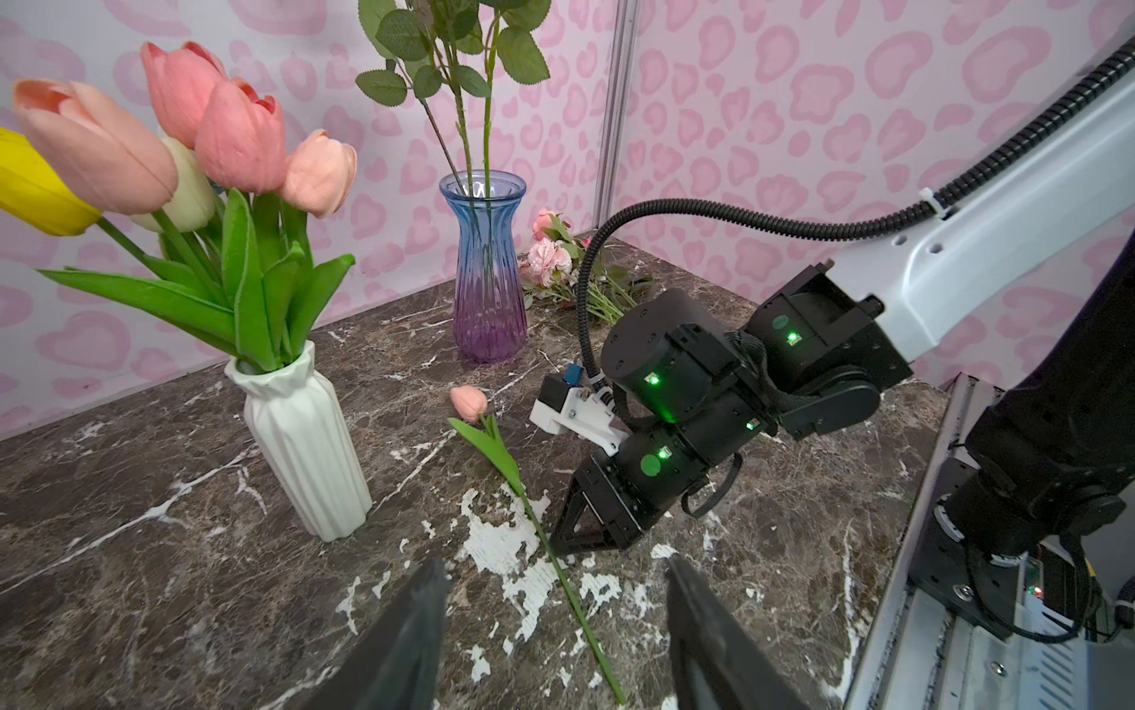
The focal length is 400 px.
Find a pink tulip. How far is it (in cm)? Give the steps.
Position in the image: (321, 164)
Opposite edges: (302, 210), (335, 140)
Size in pixels = sqrt((335 - 302)^2 + (210 - 140)^2) = 77 px
Actual size: about 3.9 cm
Depth = focal length * actual size / size in pixels = 400 * 3.9 / 77 = 20.3 cm
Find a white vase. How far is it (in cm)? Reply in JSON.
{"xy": [293, 415], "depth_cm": 27.8}
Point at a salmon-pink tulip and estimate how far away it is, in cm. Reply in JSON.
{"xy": [242, 154], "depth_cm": 18.0}
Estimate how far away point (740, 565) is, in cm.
37.2
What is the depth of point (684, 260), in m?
0.896
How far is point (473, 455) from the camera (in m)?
0.447
